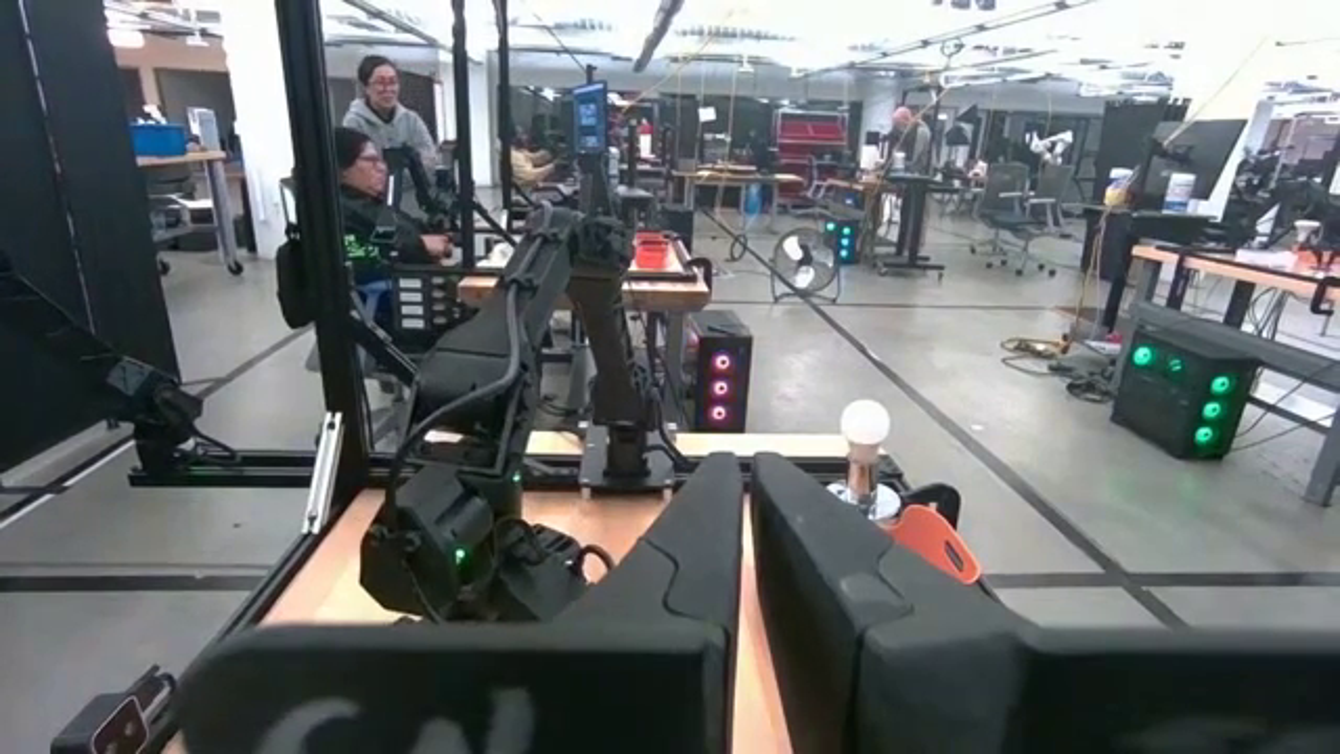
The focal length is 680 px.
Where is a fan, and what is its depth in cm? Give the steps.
Location: (802, 258)
Endpoints: (805, 229), (805, 296)
Apparent size = 296 − 229 = 67 px
Physical size ≈ 54.5 cm
Depth = focal length × physical size ÷ apparent size = 680 × 54.5 ÷ 67 = 553.1 cm
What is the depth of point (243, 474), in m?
0.894
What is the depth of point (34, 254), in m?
2.513
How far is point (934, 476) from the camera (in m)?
2.918
